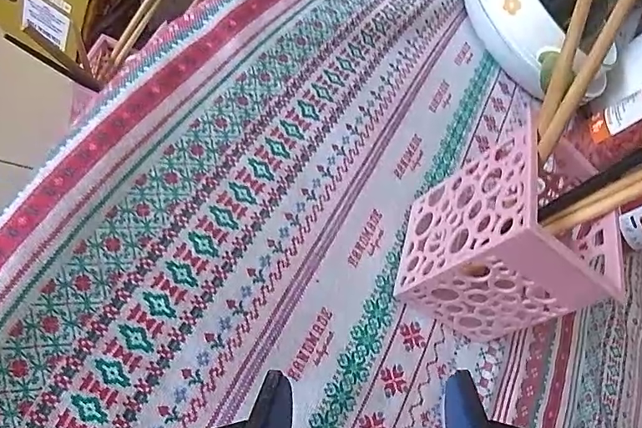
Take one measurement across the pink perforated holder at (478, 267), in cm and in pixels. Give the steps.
Real size ≈ 9.4 cm
Opposite edges: (475, 158), (528, 326)
Size in pixels = √((528 - 475)² + (326 - 158)²) = 176 px
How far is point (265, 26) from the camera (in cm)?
28.6
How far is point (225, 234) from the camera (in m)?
0.232
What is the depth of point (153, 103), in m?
0.227
